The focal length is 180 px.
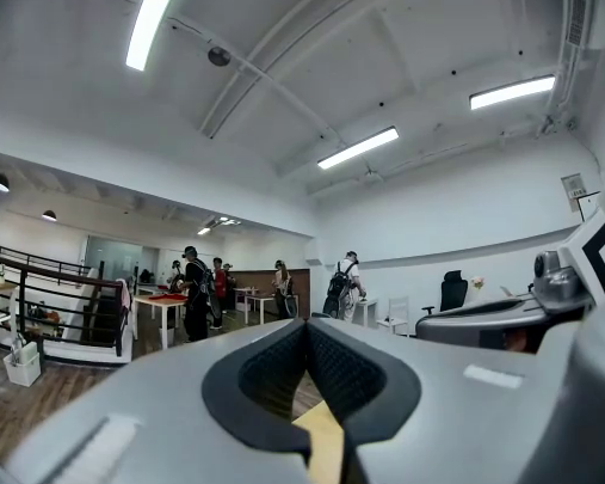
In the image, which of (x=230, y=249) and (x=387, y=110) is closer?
(x=387, y=110)

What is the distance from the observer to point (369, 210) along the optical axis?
369.1cm

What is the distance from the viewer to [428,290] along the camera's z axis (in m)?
2.818

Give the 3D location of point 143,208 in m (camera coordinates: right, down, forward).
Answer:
(-5.088, -1.007, 4.638)

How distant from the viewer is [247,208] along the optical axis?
124.18 inches

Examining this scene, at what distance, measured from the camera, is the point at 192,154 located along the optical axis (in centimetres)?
246.3

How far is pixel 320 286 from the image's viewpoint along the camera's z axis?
14.322 ft

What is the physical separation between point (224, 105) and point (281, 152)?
1.390 metres

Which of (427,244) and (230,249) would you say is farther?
(230,249)

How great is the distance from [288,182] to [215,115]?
2.069 metres

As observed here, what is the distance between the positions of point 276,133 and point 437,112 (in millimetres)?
2703

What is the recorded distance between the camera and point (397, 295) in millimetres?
3184

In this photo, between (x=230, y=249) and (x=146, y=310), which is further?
(x=230, y=249)

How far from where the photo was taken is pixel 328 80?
1868mm

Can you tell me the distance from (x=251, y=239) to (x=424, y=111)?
6.067 meters

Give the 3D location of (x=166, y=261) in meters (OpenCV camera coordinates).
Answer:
(-4.423, 0.666, 5.088)

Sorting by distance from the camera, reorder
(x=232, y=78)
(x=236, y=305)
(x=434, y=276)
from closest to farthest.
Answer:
(x=232, y=78) → (x=434, y=276) → (x=236, y=305)

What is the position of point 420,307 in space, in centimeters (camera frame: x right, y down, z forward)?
(216.0, 123.4, 287.3)

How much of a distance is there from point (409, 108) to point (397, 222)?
205.6 cm

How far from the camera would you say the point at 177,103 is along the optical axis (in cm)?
203.0

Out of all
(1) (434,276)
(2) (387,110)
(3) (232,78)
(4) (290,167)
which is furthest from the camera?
(4) (290,167)

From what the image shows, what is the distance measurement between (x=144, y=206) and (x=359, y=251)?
6.496m

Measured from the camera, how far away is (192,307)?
271.7 cm
